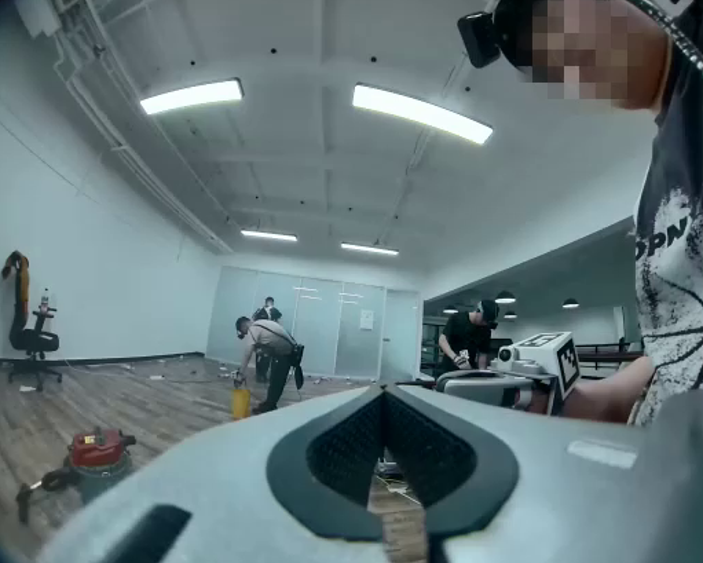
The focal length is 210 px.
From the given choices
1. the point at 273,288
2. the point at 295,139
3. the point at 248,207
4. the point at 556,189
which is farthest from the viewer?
the point at 273,288

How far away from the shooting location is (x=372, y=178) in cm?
308.5

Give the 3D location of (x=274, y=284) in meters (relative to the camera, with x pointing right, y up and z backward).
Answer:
(-1.807, -0.059, -4.788)

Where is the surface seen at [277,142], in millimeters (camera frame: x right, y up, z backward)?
(-1121, 2018, -2684)

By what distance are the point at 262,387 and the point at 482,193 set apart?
16.023 feet

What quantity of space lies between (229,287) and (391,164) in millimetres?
4359

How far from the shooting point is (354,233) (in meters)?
4.614

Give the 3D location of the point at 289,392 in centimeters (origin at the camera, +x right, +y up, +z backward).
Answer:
(-107.0, -185.2, -319.8)

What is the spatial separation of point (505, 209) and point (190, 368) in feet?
19.505

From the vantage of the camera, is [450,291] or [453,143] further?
[450,291]

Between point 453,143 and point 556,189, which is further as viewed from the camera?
point 453,143

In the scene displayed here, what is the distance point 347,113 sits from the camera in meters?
2.155

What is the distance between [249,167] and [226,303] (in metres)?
3.057

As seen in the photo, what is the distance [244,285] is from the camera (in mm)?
4707

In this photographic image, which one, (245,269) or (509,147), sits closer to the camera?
(509,147)

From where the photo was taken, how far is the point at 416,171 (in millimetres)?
2777

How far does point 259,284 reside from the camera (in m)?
4.752

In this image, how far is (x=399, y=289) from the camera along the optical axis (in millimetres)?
4986

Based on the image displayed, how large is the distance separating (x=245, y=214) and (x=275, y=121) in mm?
2473

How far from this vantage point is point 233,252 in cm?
482.9

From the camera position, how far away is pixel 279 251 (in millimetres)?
4957

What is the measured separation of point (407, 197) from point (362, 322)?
2.907m

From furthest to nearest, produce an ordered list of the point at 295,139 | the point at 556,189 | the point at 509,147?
the point at 295,139, the point at 509,147, the point at 556,189
